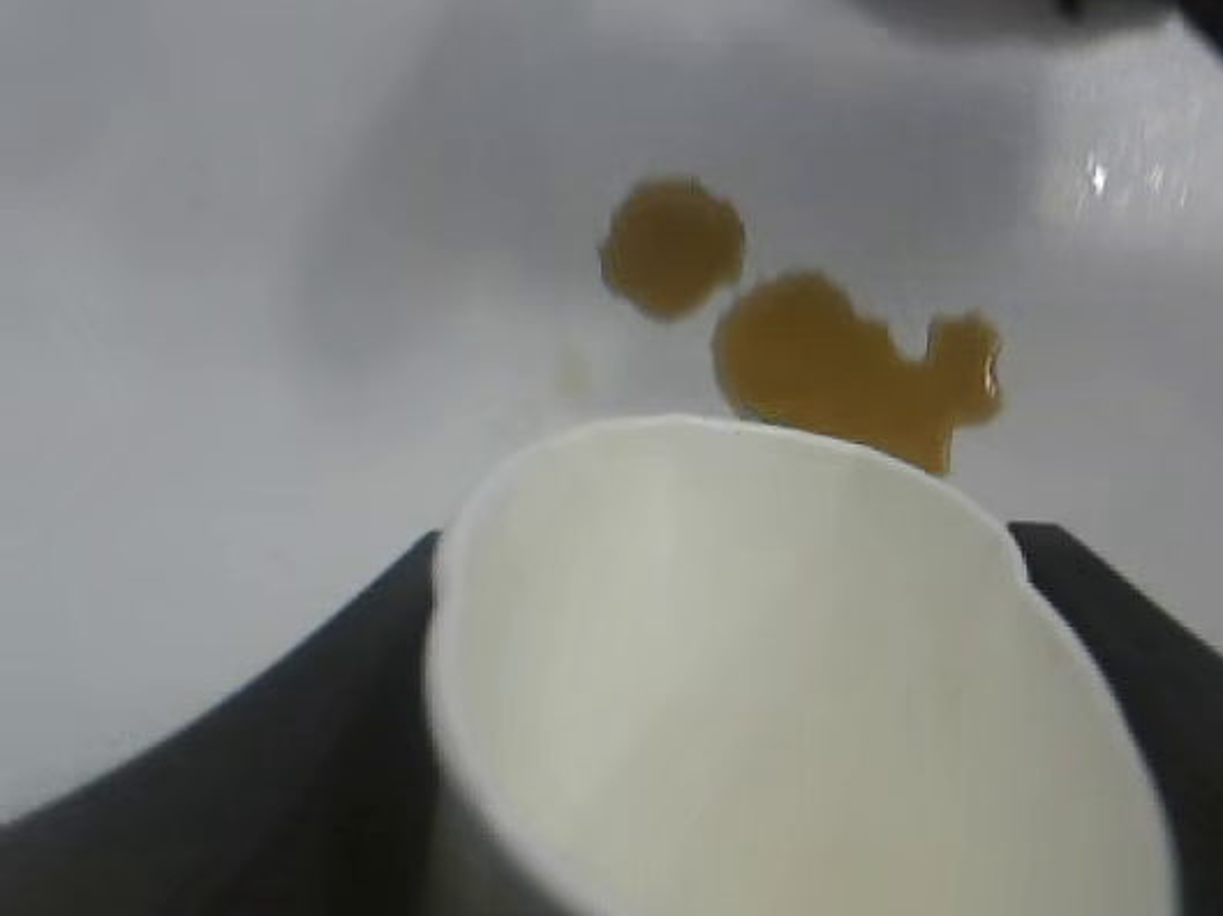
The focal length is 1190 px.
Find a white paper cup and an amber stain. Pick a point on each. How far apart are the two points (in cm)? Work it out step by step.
White paper cup: pixel (717, 563), depth ≈ 13.9 cm
Amber stain: pixel (803, 362), depth ≈ 22.7 cm
Offset across the image ≈ 2.5 cm
Depth offset = 22.7 - 13.9 = 8.8 cm
Total distance = √(offset across the image² + depth offset²) = √(2.5² + 8.8²) = 9.1 cm
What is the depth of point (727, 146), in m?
0.241
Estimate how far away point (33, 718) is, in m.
0.210
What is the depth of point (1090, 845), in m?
0.098
